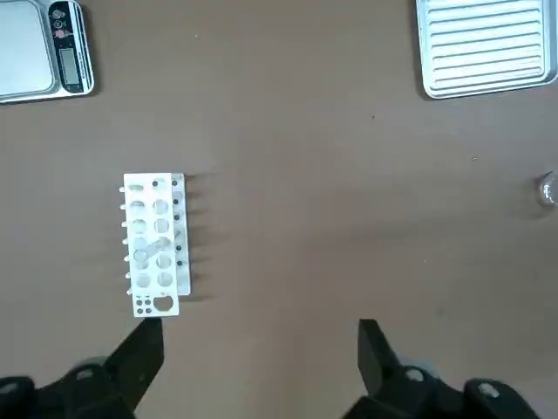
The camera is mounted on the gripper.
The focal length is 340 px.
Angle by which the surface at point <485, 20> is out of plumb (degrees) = 90
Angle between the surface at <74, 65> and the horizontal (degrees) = 1
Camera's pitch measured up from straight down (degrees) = 7
